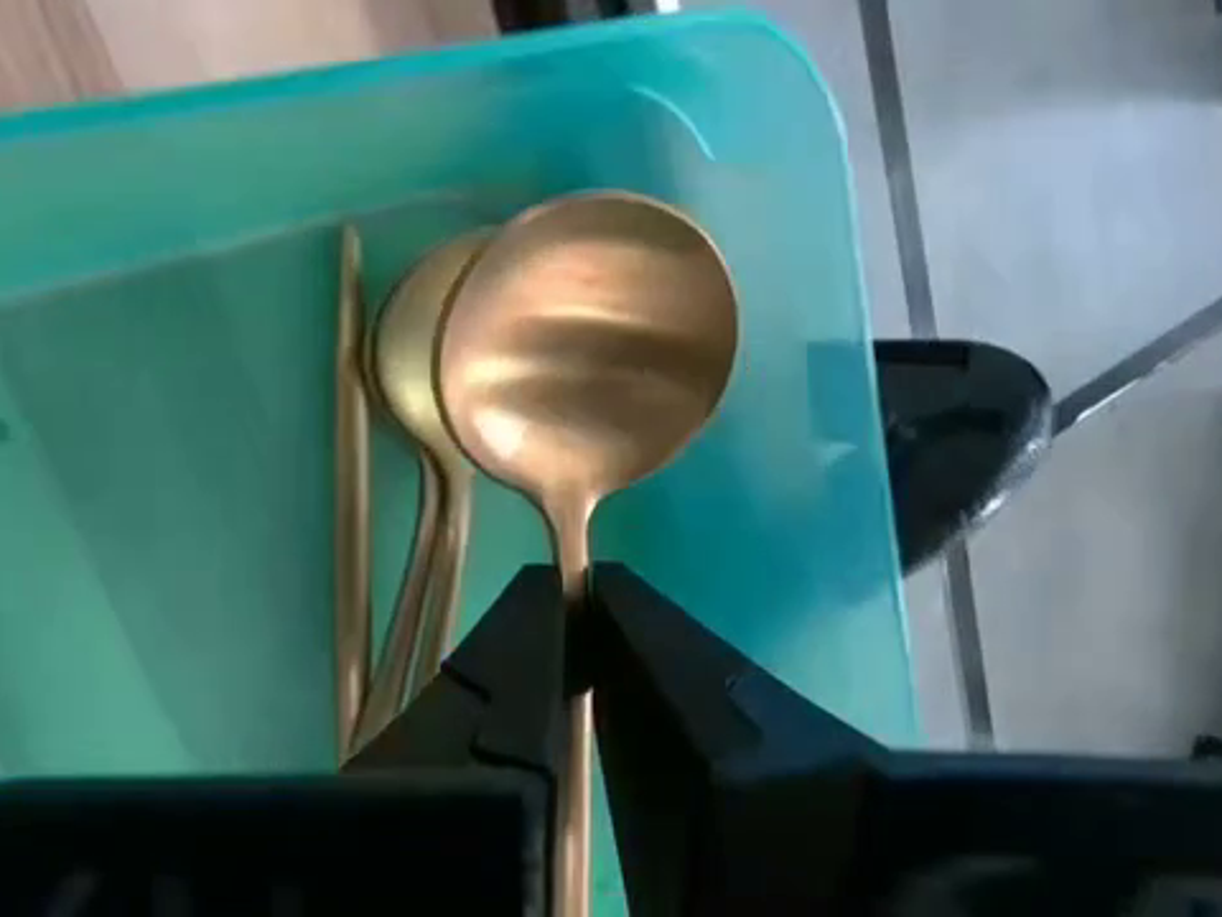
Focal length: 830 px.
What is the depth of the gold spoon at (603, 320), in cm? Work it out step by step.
Physical span ≈ 3.8 cm
Endpoints: (499, 477), (676, 212)
Span in pixels = sqrt((676 - 499)^2 + (477 - 212)^2) = 319 px
Distance from the camera = focal length * physical span / span in pixels = 830 * 3.8 / 319 = 9.9 cm
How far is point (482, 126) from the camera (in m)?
0.141
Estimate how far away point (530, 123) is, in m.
0.141
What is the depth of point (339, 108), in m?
0.135
